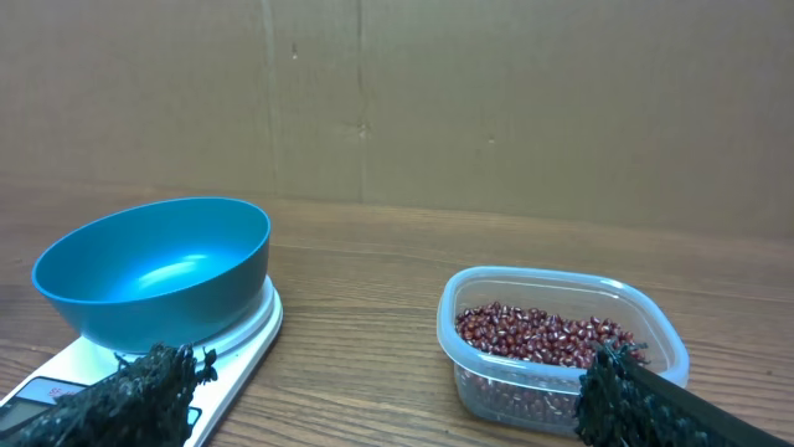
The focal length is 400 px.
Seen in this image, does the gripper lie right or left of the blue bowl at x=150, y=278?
right
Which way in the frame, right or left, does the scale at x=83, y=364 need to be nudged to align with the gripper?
right
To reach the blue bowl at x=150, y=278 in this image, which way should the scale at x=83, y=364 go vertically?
up
